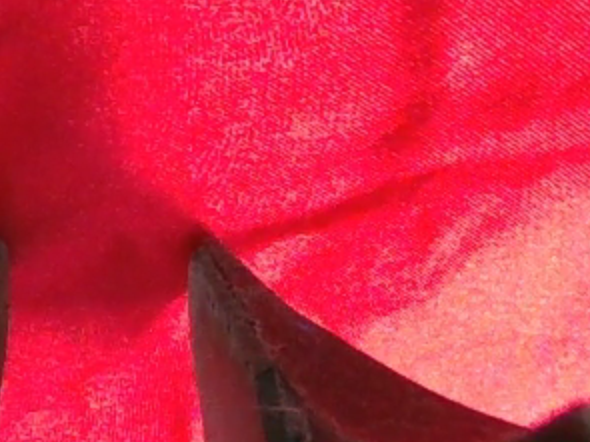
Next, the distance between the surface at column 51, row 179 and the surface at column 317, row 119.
1.7 inches
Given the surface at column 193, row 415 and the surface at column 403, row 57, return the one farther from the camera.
the surface at column 193, row 415
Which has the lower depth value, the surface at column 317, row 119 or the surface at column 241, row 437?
the surface at column 241, row 437
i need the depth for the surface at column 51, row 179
5.3 inches
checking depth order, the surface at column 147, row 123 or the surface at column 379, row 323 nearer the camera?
the surface at column 147, row 123
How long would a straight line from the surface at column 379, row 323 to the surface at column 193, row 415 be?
1.7 inches
